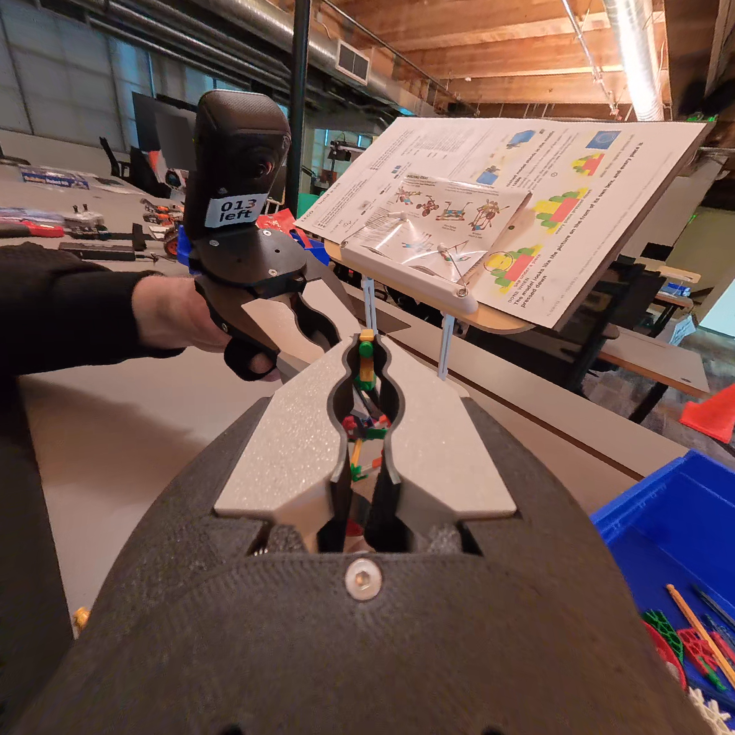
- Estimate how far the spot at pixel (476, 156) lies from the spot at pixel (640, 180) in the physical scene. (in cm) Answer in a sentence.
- As the crow flies, the spot at pixel (640, 180) to the spot at pixel (476, 156) is 19.8 centimetres.
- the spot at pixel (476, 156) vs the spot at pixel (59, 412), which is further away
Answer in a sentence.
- Of the pair the spot at pixel (476, 156) and the spot at pixel (59, 412), the one farther out is the spot at pixel (476, 156).
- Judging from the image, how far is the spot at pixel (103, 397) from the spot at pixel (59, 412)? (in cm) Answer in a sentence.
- The distance of the spot at pixel (103, 397) from the spot at pixel (59, 412) is about 3.6 centimetres.
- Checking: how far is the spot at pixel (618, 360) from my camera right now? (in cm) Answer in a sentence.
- The spot at pixel (618, 360) sits 137.4 centimetres from the camera.
